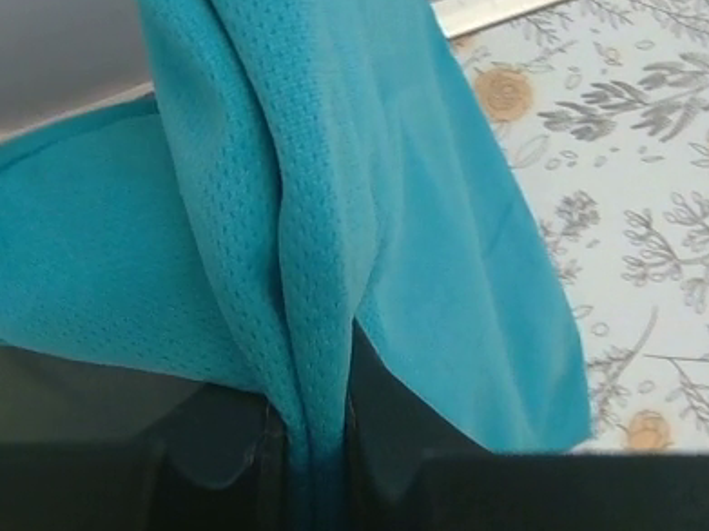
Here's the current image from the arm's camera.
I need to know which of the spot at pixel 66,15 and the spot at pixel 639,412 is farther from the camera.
The spot at pixel 639,412.

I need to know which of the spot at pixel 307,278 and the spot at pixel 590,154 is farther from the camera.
The spot at pixel 590,154.

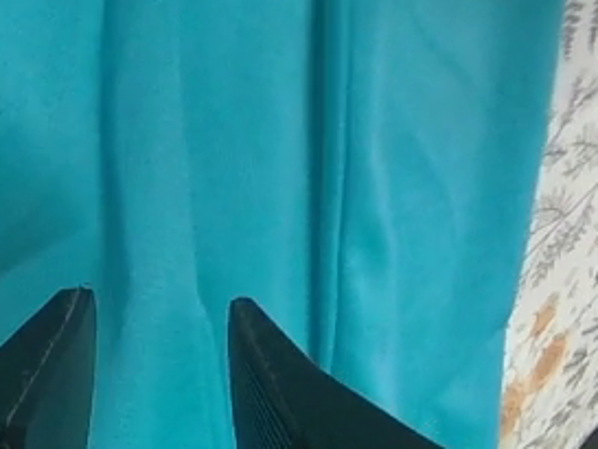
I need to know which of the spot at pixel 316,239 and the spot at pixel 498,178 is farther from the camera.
The spot at pixel 498,178.

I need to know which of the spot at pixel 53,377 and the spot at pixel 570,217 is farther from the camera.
The spot at pixel 570,217.

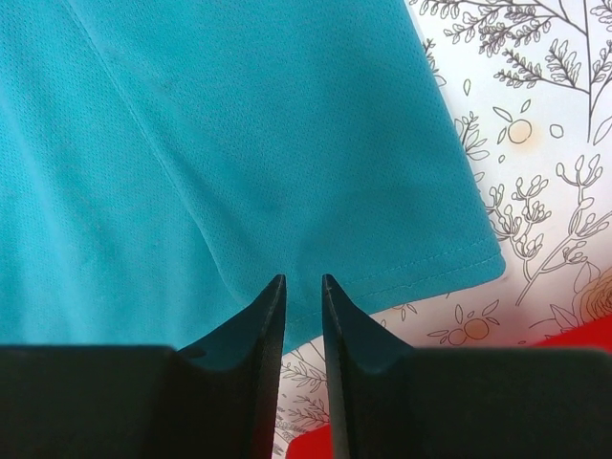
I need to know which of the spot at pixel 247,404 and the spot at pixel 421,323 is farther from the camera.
The spot at pixel 421,323.

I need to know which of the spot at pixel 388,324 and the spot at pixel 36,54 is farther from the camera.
The spot at pixel 388,324.

